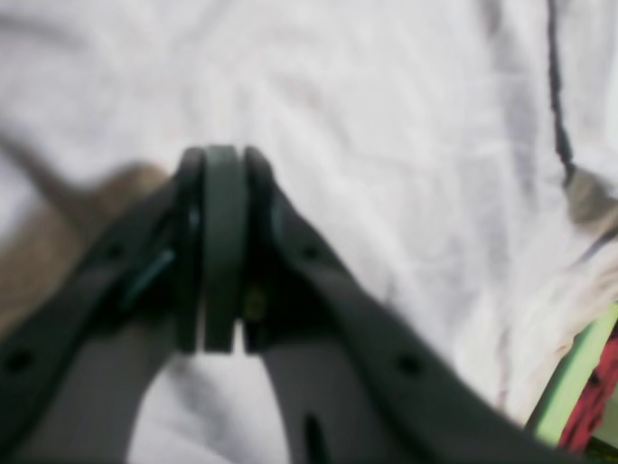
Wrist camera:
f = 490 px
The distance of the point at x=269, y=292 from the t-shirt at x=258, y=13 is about 8.0cm.
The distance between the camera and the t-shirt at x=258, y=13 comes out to 13.2cm.
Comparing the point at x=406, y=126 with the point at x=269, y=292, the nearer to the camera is the point at x=269, y=292.
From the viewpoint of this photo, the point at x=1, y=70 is 8.7cm away.
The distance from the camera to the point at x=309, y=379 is 8.5cm.
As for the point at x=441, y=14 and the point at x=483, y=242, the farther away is the point at x=483, y=242.
